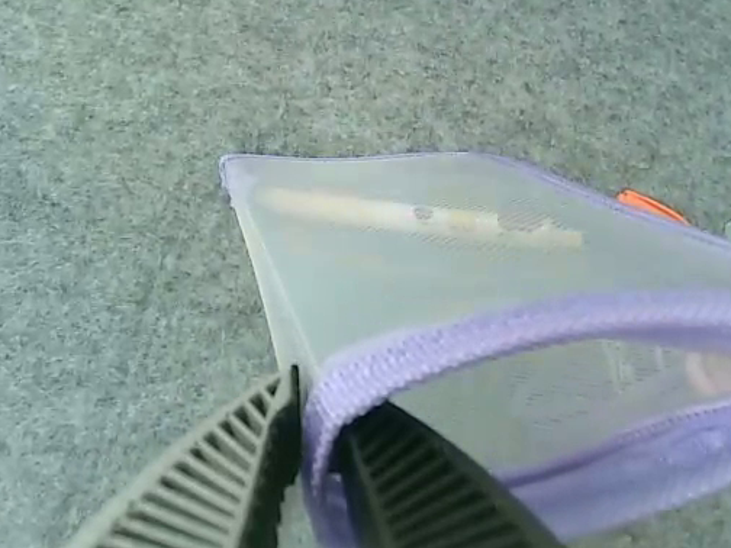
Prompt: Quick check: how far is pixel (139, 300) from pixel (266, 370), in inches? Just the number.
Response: 2.4

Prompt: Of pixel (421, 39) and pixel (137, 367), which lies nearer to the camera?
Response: pixel (137, 367)

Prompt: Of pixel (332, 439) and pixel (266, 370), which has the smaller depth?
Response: pixel (332, 439)

